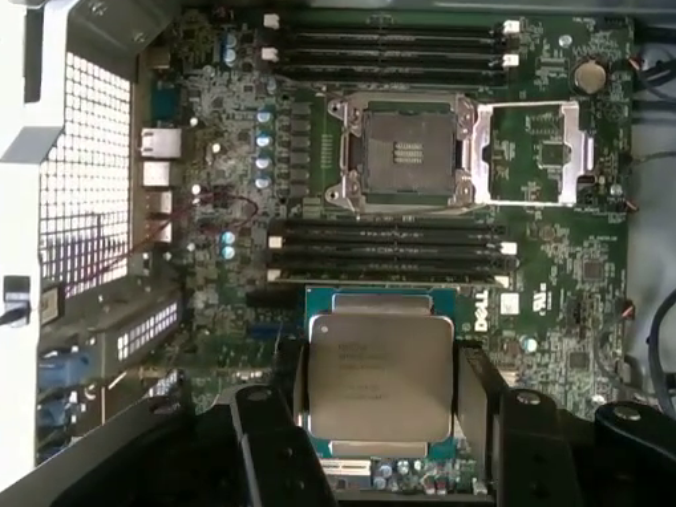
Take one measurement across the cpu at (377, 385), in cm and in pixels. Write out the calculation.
True size ≈ 4.9 cm
Endpoints: (377, 291), (377, 455)
Size in pixels = 455 − 291 = 164 px
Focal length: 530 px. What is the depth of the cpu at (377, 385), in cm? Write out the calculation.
Distance = focal length × true size ÷ size in pixels = 530 × 4.9 ÷ 164 = 15.8 cm
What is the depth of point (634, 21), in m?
0.34
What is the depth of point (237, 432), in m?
0.10
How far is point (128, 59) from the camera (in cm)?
29.2
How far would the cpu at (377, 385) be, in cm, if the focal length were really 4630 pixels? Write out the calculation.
Distance = focal length × true size ÷ size in pixels = 4630 × 4.9 ÷ 164 = 138.3 cm
